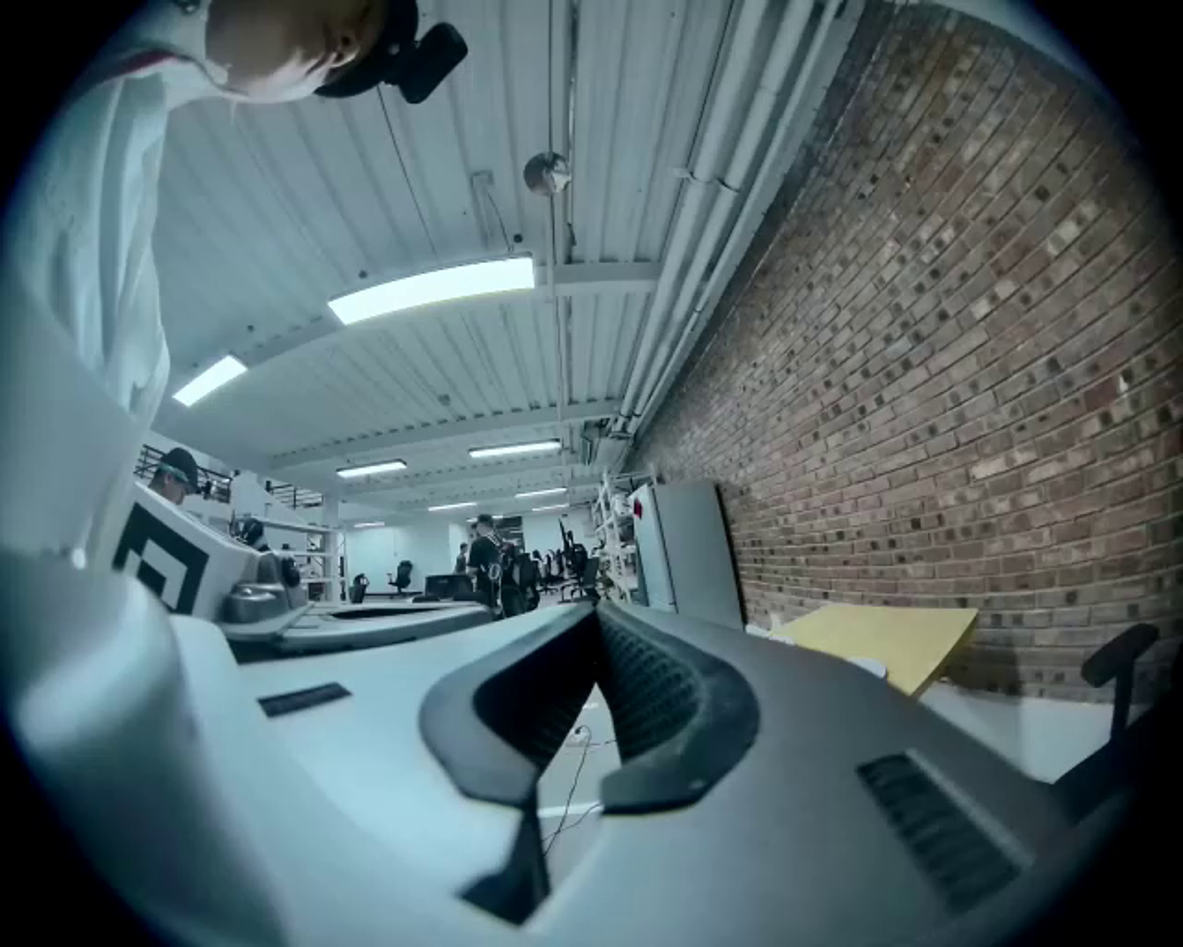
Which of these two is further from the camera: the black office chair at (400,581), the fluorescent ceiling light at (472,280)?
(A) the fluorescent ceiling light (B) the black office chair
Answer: (B)
